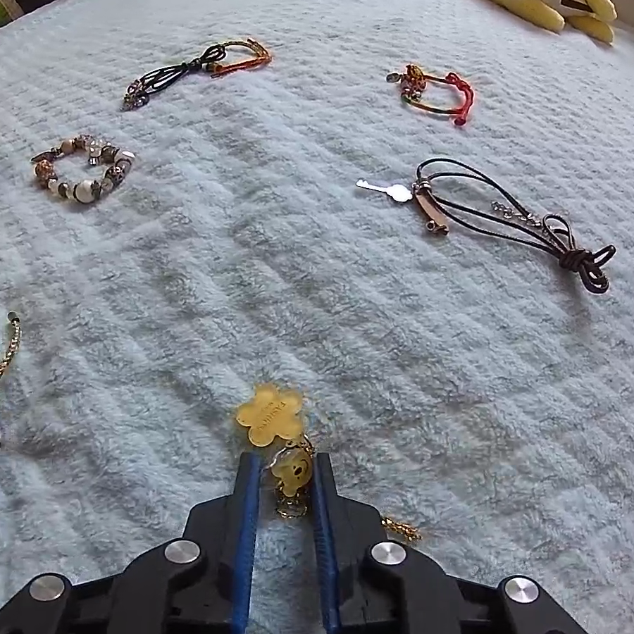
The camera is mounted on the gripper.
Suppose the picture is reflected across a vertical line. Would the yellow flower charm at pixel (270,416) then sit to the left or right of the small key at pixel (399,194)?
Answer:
right
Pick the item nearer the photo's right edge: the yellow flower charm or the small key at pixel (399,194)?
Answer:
the small key
